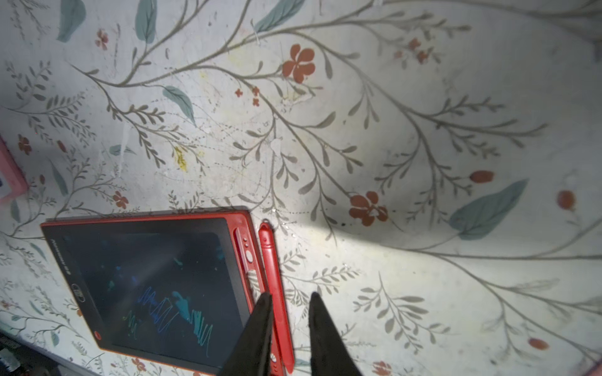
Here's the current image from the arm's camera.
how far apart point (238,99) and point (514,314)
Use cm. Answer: About 17.2cm.
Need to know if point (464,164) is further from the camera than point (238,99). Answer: No.
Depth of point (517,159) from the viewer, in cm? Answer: About 8.6cm.
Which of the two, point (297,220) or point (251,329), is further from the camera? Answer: Point (297,220).
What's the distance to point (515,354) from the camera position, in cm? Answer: About 10.8cm.
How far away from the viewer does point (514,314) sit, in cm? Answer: About 10.3cm.
